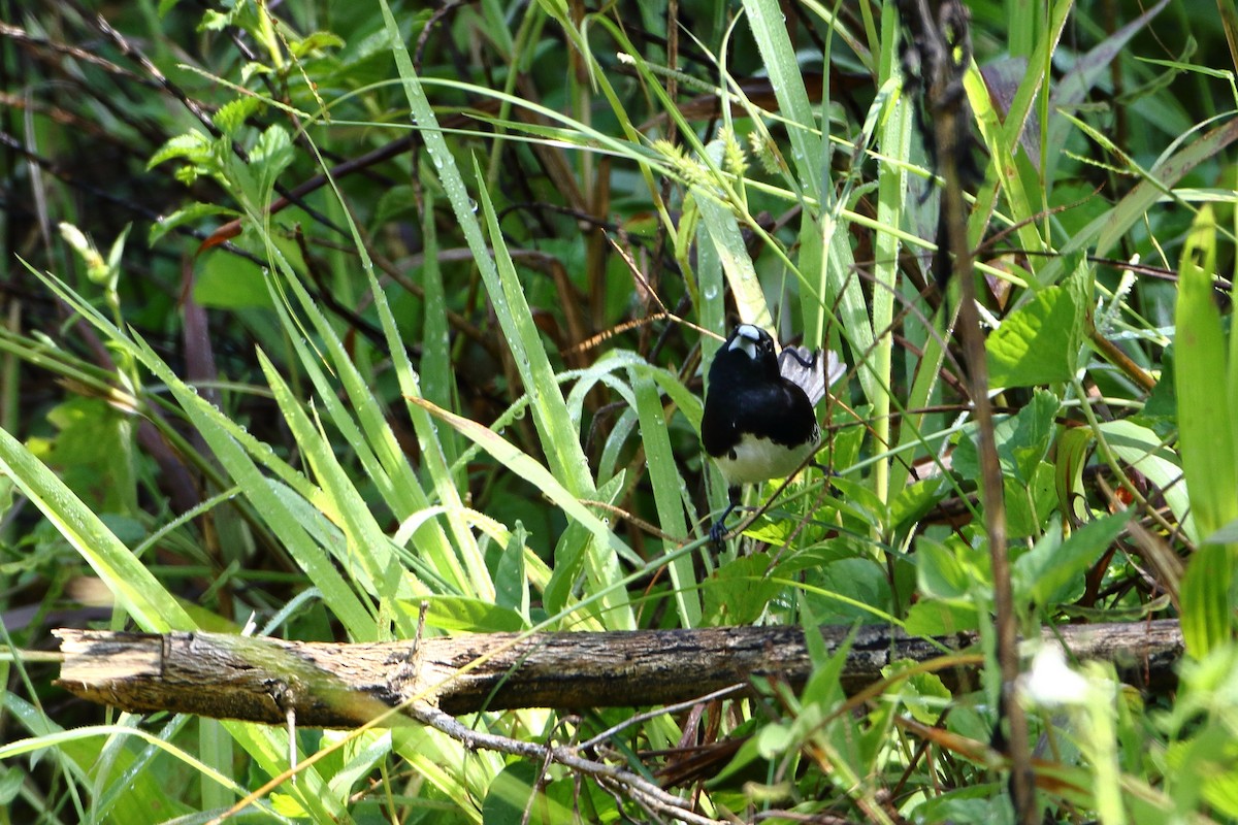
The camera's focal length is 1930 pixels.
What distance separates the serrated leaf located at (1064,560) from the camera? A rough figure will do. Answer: 92 centimetres.
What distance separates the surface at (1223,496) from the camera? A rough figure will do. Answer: 102 centimetres.
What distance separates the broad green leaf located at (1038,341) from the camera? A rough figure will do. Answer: 113 centimetres.
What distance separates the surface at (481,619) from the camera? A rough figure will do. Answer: 123 centimetres.
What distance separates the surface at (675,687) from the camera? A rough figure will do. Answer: 116 centimetres.
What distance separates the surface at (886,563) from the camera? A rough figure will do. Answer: 125 centimetres.
